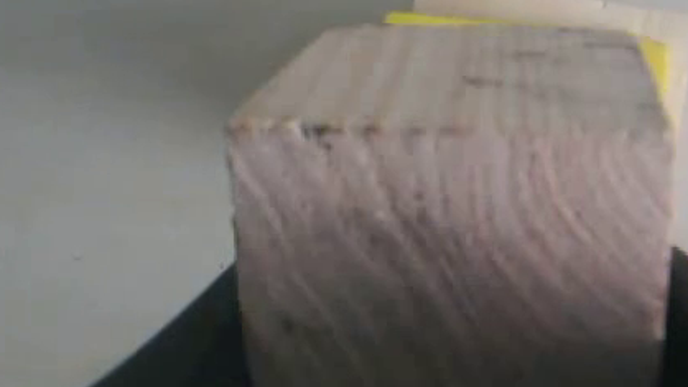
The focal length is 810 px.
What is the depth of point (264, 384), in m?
0.096
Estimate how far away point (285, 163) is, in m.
0.088
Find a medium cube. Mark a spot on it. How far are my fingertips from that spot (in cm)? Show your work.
Where the fingertips would meet: pixel (460, 311), depth ≈ 12.0 cm
Medium cube: pixel (453, 265), depth ≈ 9.0 cm
Ahead = object depth - fingertip depth = 9.0 - 12.0 = -3.0 cm
Right of the fingertips ≈ -0.1 cm
Down from the fingertips ≈ -1.4 cm
Total distance = √(ahead² + right² + down²) = √((-3.0)² + (-0.1)² + (-1.4)²) = 3.3 cm
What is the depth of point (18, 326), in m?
0.355
